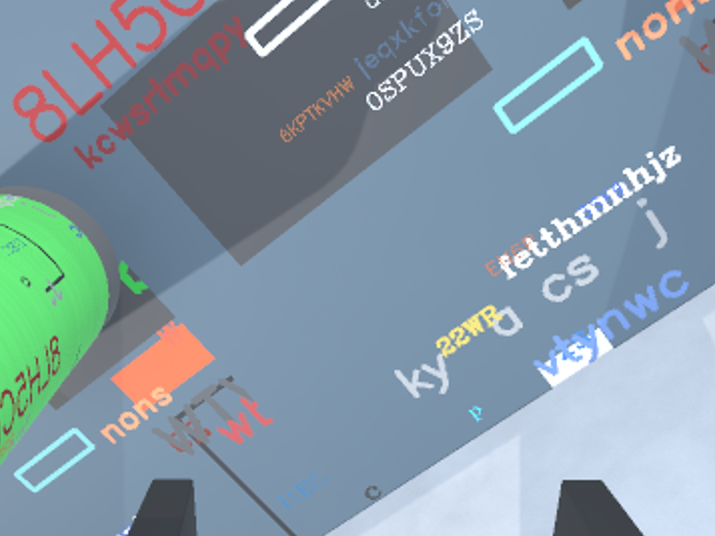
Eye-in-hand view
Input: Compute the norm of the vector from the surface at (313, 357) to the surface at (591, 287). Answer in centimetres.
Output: About 11 centimetres.
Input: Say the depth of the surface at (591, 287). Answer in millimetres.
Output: About 257 millimetres from the camera.
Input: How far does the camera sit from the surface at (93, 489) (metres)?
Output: About 0.27 metres from the camera.
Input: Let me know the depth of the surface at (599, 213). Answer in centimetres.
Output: It's roughly 25 centimetres from the lens.
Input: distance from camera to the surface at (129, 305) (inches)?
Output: Estimated at 10 inches.
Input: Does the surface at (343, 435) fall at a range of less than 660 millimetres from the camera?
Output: Yep
